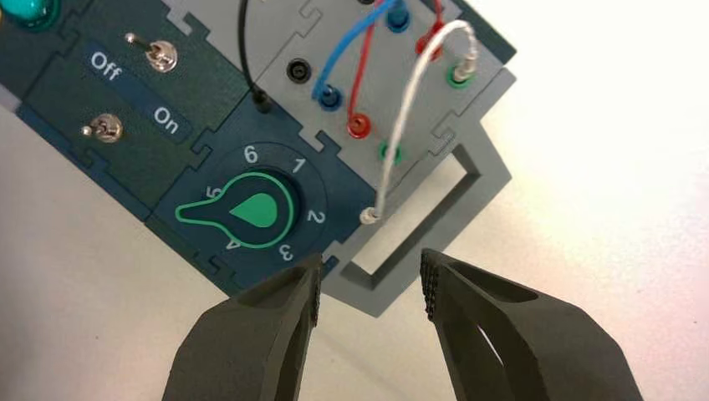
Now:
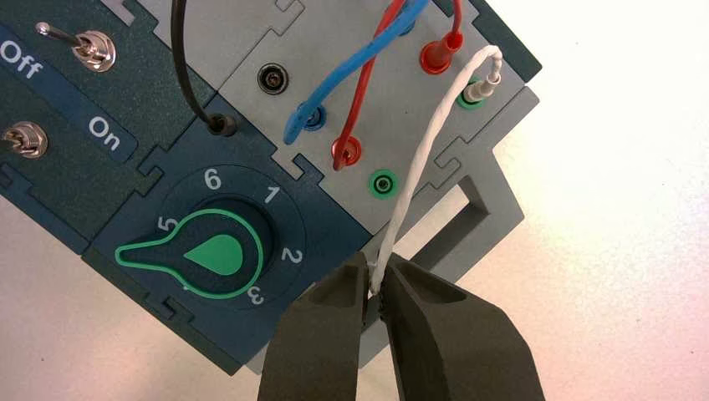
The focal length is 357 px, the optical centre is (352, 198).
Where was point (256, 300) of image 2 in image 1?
[286, 256]
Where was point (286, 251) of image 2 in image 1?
[311, 212]
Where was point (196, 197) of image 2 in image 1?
[238, 169]
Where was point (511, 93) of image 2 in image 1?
[492, 73]
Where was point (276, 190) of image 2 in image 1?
[302, 161]
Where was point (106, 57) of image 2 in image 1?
[170, 60]
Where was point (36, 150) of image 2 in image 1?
[114, 136]
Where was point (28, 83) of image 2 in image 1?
[110, 84]
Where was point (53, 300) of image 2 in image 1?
[108, 282]
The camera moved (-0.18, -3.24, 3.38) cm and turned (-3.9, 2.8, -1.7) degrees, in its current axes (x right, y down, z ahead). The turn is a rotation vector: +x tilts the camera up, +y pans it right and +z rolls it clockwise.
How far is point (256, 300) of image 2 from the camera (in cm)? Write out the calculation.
In image 1: (286, 256)
Lens distortion: small
Without the rotation = (286, 256) rotated by (3.9, -2.8, 1.7) degrees = (267, 230)
Shift in y = 230 - 300 = -70 px
Pixels from centre = 230 - 198 = 32 px
Depth = (focal length * move down - pixels from centre * move ahead) / shift = (357 * (-3.24) - 32 * 3.38) / (-70) = (-1156.68 - 108.16) / (-70) = -1264.84 / (-70) = 18.1 cm
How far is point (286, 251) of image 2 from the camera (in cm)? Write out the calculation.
In image 1: (311, 212)
Lens distortion: small
Without the rotation = (311, 212) rotated by (3.9, -2.8, 1.7) degrees = (293, 186)
Shift in y = 186 - 251 = -65 px
Pixels from centre = 186 - 198 = -12 px
Depth = (focal length * move down - pixels from centre * move ahead) / shift = (357 * (-3.24) - (-12) * 3.38) / (-65) = (-1156.68 - (-40.56)) / (-65) = -1116.12 / (-65) = 17.2 cm
